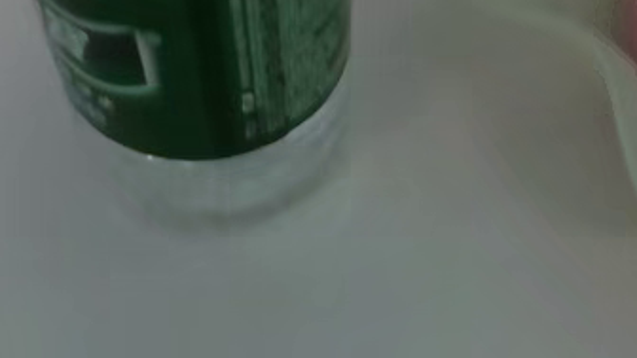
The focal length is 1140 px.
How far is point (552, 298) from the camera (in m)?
0.237
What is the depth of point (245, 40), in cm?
19.3
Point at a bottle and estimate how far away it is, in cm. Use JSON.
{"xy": [192, 31], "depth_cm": 18.8}
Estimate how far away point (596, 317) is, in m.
0.235
